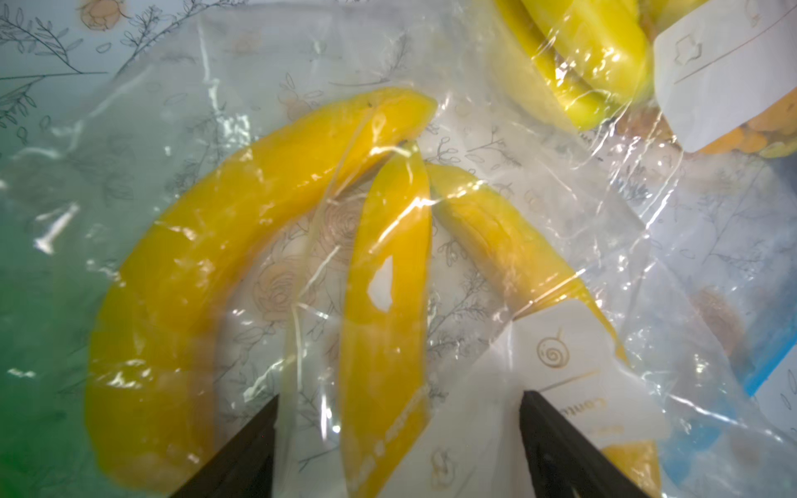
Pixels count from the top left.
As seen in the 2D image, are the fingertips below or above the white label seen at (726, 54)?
below
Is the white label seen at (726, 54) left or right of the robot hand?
right
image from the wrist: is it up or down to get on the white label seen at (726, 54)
up
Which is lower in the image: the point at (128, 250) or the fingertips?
the fingertips
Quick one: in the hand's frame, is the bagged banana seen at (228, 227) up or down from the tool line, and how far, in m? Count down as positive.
-0.045
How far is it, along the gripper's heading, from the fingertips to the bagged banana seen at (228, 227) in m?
0.039
